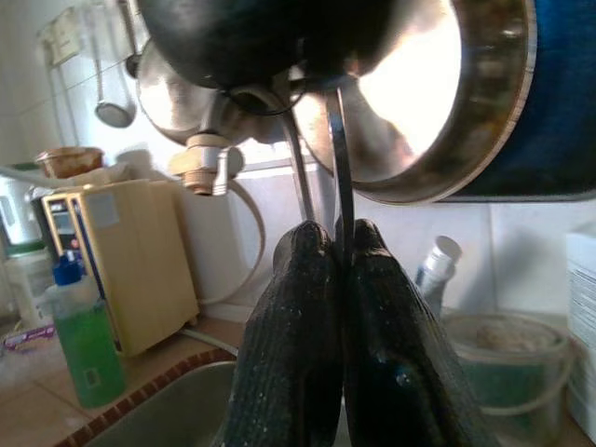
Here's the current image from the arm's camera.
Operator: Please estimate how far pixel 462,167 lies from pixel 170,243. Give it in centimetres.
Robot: approximately 49.4 centimetres
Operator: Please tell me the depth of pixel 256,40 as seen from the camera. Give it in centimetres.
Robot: approximately 33.0 centimetres
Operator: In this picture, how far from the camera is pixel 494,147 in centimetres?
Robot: approximately 32.7 centimetres
